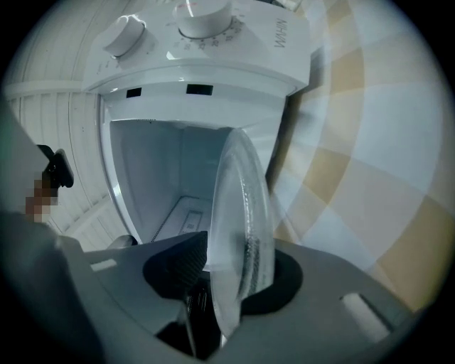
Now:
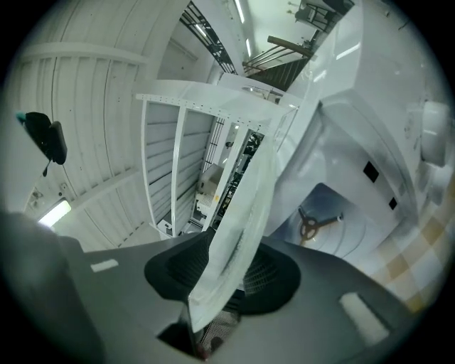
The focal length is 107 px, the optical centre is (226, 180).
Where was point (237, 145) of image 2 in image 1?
hidden
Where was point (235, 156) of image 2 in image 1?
hidden
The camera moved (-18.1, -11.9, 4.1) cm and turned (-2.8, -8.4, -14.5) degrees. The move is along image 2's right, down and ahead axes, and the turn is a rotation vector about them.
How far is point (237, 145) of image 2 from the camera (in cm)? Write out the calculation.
In image 1: hidden, so can't triangulate
Estimated depth ~ 61.5 cm
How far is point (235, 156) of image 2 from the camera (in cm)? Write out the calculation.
In image 1: hidden, so can't triangulate
Estimated depth ~ 65.0 cm
